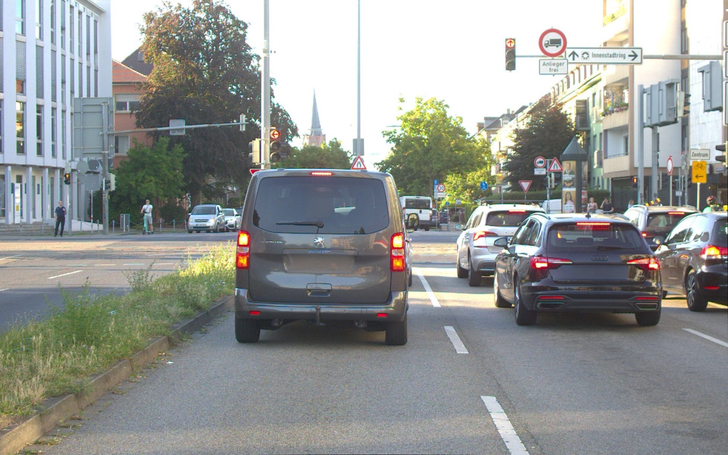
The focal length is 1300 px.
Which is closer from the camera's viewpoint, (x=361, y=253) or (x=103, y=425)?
(x=103, y=425)

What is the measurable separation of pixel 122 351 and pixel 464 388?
3068mm

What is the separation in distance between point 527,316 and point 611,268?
1358 millimetres

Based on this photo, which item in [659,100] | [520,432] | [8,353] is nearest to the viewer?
[520,432]

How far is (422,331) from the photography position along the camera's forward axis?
15931mm

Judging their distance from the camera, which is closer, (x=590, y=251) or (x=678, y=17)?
(x=590, y=251)

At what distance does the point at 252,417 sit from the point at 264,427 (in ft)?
1.20

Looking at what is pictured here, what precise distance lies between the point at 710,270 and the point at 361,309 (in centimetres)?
751

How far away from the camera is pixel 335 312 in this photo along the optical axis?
13.2 m

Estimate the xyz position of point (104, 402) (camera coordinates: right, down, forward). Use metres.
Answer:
(-1.97, 1.36, 9.92)

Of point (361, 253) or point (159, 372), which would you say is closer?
point (159, 372)

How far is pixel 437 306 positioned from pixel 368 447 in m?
11.4

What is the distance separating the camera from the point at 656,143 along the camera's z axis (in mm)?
76913

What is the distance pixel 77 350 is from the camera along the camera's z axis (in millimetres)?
11369

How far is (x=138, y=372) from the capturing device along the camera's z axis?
11303 millimetres

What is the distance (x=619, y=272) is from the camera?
15.5 meters

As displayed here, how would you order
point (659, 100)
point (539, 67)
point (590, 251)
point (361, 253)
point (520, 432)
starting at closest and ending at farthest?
point (520, 432)
point (361, 253)
point (590, 251)
point (539, 67)
point (659, 100)

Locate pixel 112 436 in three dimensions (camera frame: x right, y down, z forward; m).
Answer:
(-1.63, 1.39, 8.51)

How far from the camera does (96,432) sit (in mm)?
8738

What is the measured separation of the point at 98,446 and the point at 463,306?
1200 centimetres

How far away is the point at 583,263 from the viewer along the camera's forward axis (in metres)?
15.6

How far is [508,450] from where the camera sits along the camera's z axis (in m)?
8.34

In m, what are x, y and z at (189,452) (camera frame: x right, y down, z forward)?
(-1.07, 1.42, 8.07)
